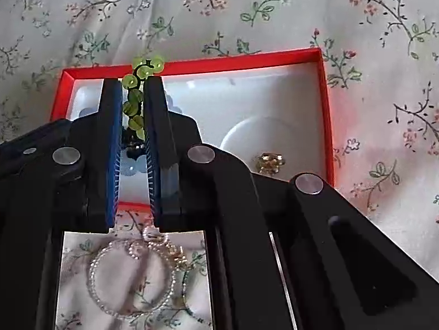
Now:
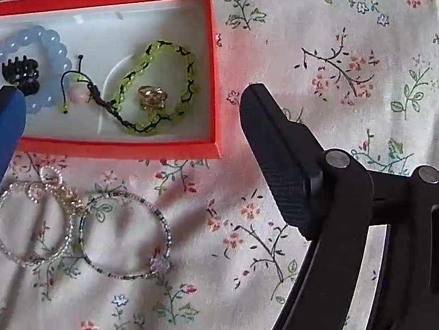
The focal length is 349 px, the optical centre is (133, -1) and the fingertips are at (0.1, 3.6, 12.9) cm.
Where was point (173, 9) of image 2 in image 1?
[287, 76]
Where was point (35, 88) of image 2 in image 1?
[139, 152]
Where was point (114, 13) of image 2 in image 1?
[227, 79]
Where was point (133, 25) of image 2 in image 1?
[246, 91]
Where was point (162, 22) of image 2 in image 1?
[275, 88]
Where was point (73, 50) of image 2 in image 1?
[187, 113]
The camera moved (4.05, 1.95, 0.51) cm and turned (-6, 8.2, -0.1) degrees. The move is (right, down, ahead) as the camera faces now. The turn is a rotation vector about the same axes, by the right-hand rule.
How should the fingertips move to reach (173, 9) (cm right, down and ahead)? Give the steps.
In image 1: (287, 76)
Lens distortion: too large to triangulate
Depth by eye ≈ 20.6 cm
Right of the camera = (x − centre x) × depth / focal length = (173 − 133) × 20.6 / 349 = 2.4 cm
Down from the camera = (y − centre y) × depth / focal length = (9 − (-1)) × 20.6 / 349 = 0.6 cm
Offset = (right, down, depth) − fingertips = (2.4, 0.6, 20.6) − (0.1, 3.6, 12.9) = (2.3, -3.0, 7.7) cm
Between the fingers? no
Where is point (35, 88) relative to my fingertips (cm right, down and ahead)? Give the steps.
In image 1: (139, 152)
Lens distortion: too large to triangulate
Depth by eye ≈ 20.4 cm
Right of the camera ≈ -6.1 cm
Down from the camera ≈ 5.4 cm
Offset = (right, down, depth) − fingertips = (-6.1, 5.4, 20.4) − (0.1, 3.6, 12.9) = (-6.2, 1.8, 7.5) cm
Between the fingers? no
